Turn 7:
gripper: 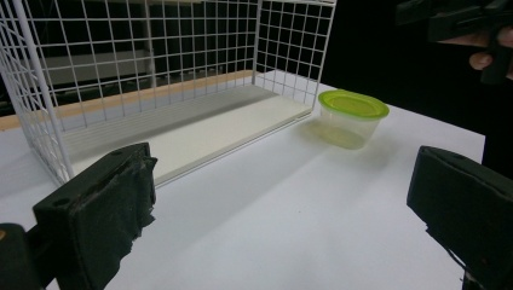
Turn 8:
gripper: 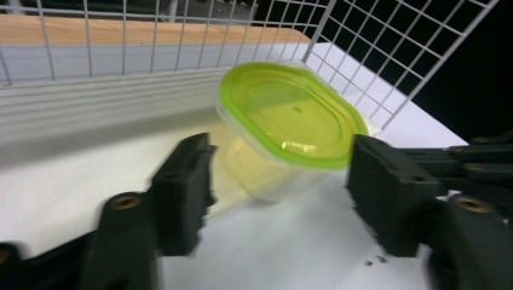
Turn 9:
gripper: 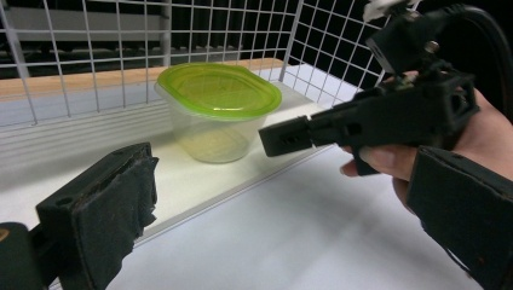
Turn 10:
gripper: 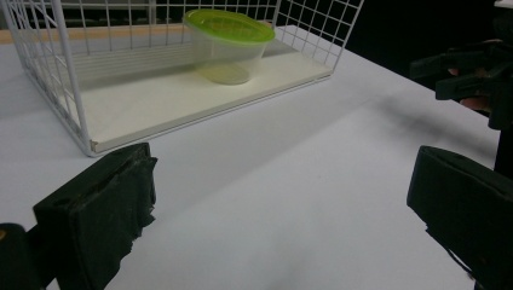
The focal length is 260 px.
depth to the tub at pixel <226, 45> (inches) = 11.1
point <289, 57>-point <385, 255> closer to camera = point <385, 255>
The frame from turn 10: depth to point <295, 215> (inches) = 8.3
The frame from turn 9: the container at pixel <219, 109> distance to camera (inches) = 7.7
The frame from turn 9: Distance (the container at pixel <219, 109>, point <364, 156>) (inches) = 4.2
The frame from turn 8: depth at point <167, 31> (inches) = 14.7
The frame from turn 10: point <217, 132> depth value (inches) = 10.7
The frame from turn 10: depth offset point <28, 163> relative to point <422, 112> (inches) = -9.8
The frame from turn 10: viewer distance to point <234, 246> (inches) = 7.0
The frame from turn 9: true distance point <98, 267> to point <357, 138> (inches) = 6.0
